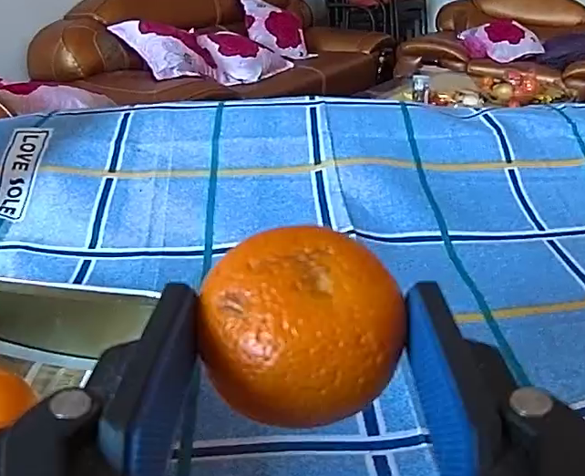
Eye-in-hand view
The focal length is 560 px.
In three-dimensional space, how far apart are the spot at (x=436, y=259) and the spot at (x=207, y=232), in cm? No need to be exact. 15
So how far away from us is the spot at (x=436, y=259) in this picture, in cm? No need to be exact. 34
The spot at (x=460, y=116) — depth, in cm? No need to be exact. 45
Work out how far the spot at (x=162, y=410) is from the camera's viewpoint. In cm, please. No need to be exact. 9
